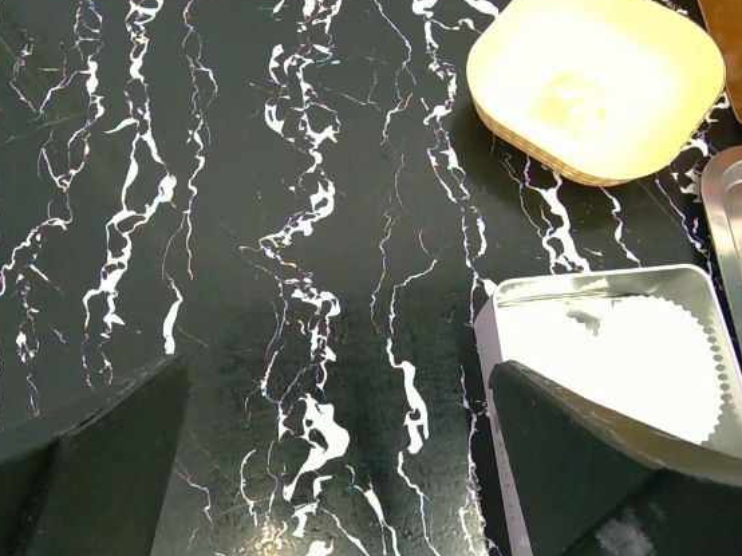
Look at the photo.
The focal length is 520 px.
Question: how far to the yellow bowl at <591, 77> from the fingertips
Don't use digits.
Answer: Thirty-three centimetres.

